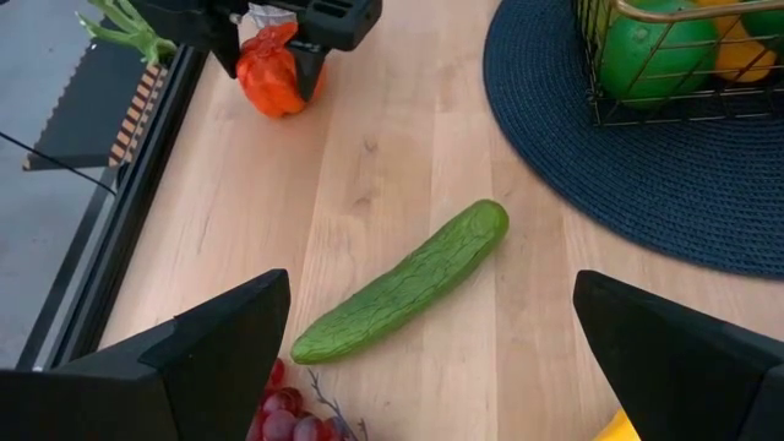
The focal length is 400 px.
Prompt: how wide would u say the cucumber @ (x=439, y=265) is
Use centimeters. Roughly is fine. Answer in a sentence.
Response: The cucumber @ (x=439, y=265) has a width of 3 cm.

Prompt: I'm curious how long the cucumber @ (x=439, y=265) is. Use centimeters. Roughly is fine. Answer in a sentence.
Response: A ruler laid along the cucumber @ (x=439, y=265) would read about 16 cm.

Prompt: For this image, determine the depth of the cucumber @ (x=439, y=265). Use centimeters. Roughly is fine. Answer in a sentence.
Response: The range from the camera to the cucumber @ (x=439, y=265) is 25 cm.

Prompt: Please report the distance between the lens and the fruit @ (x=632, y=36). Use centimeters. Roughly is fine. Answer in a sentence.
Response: The fruit @ (x=632, y=36) is at a depth of 23 cm.

